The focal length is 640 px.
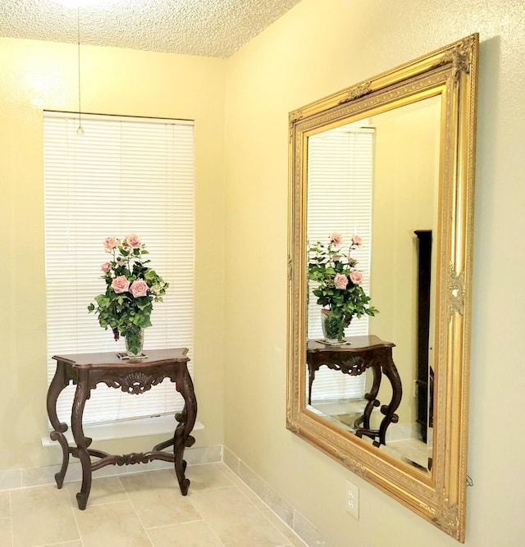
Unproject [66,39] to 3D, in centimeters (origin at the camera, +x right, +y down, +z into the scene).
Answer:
(-109, -131, 358)

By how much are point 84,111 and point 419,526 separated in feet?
9.29

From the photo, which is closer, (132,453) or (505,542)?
(505,542)

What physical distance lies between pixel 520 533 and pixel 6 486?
287 centimetres

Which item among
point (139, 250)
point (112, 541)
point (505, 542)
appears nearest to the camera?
point (505, 542)

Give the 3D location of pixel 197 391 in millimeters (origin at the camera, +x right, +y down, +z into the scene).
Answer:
(-409, 741, 4020)

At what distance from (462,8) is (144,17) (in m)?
1.81

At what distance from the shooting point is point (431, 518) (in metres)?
2.12

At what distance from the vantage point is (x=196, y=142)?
3.95 metres

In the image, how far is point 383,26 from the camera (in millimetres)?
2406

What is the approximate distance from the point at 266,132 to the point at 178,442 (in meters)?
1.77

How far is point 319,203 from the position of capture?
2.85 meters

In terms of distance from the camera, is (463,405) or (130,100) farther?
(130,100)

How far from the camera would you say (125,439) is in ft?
12.6

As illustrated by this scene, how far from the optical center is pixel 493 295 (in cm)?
189

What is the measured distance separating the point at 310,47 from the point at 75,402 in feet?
6.91

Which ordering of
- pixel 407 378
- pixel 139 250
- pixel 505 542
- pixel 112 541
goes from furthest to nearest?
pixel 139 250 → pixel 112 541 → pixel 407 378 → pixel 505 542

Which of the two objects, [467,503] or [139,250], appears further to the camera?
[139,250]

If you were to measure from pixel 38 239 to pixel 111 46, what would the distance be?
119 cm

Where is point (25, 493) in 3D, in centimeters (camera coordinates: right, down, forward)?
(-131, 122, 355)

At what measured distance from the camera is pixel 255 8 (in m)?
3.10

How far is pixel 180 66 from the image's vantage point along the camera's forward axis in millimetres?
3881

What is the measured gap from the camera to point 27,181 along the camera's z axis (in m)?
3.62
